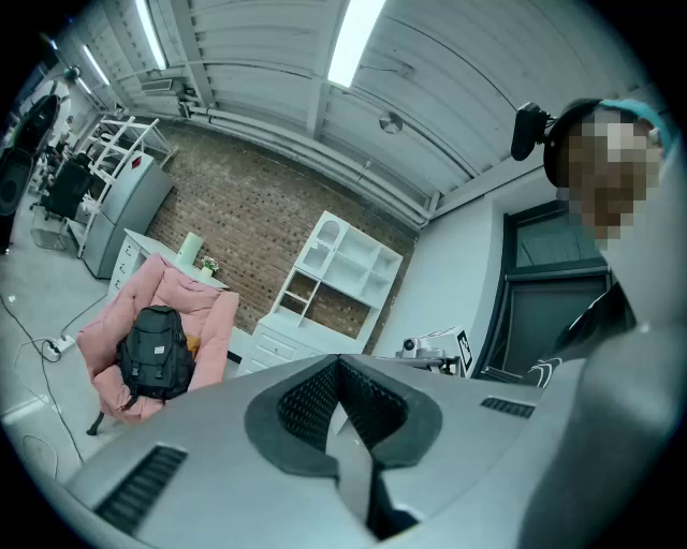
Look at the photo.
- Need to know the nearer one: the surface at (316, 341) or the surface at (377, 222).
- The surface at (316, 341).
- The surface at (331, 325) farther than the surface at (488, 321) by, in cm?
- Around 82 cm.
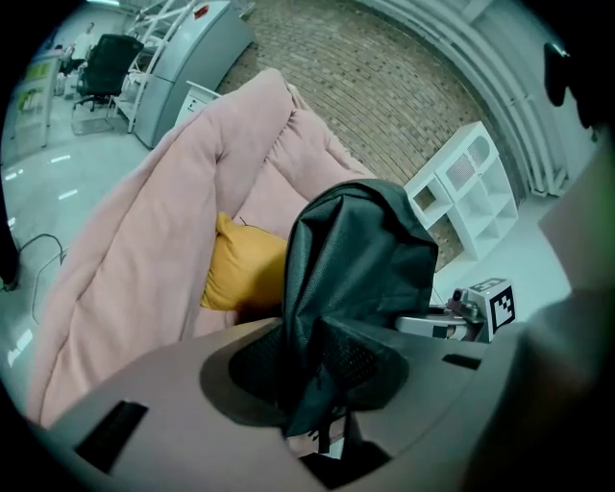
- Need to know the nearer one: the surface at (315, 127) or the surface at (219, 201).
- The surface at (219, 201).
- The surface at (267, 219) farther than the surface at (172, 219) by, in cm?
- Around 20 cm.
